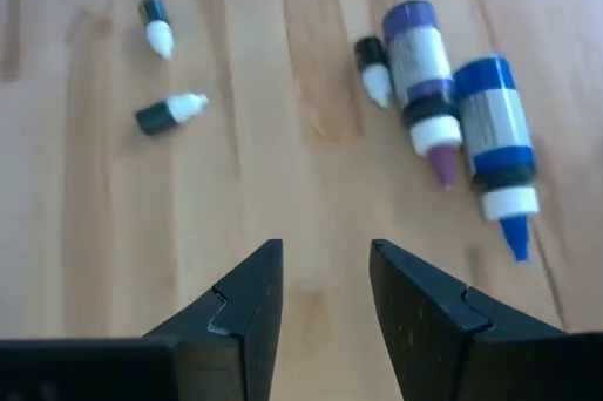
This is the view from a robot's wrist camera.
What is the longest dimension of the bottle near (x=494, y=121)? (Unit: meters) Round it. around 0.12 m
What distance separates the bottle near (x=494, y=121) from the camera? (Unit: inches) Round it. around 9 in
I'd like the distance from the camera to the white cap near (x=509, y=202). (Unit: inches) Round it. around 8 in
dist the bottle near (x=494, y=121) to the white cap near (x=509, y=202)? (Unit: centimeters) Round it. around 5 cm
